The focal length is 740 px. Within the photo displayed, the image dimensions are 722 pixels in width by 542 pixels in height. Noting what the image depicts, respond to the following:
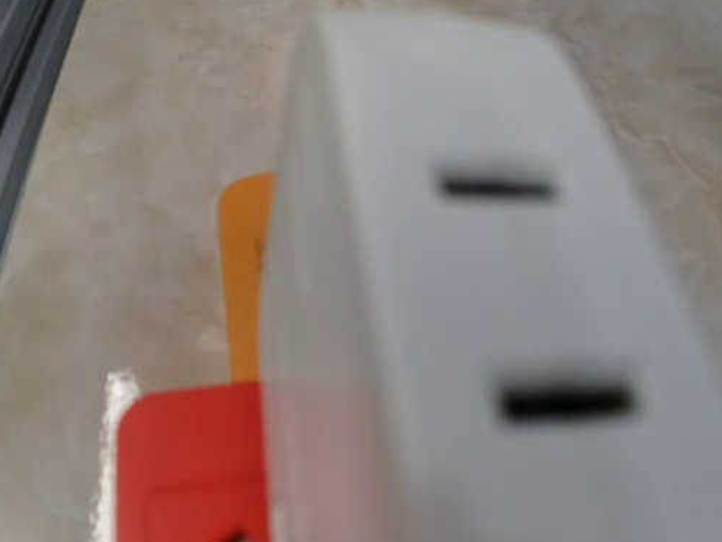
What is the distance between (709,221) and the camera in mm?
227

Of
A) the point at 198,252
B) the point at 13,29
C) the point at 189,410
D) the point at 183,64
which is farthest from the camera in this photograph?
the point at 13,29

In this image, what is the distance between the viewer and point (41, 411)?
7.57 inches

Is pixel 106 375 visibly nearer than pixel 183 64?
Yes

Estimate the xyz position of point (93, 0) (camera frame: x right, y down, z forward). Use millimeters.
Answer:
(-120, -122, 314)

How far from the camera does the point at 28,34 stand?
1.051 feet

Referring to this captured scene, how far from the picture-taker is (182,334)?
207 millimetres

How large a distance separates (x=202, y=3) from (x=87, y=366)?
178mm

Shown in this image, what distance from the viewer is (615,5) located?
303mm

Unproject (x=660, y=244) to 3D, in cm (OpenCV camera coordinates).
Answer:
(9.2, -0.8, 21.7)

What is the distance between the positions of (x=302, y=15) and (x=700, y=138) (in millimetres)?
165

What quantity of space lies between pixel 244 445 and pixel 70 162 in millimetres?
195

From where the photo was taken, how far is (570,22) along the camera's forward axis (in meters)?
0.295

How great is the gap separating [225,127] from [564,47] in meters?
0.137

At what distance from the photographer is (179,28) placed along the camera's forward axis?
298 mm

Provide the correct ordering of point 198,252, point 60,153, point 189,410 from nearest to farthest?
point 189,410 → point 198,252 → point 60,153

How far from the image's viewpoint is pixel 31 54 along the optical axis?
12.47 inches

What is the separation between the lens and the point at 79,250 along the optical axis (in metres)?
0.226

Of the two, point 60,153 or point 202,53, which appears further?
point 202,53

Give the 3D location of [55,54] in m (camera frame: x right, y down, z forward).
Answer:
(-0.136, -0.097, 0.312)

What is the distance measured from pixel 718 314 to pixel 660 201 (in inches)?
1.81

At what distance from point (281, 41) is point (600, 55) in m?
0.127

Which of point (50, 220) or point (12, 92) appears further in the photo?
point (12, 92)
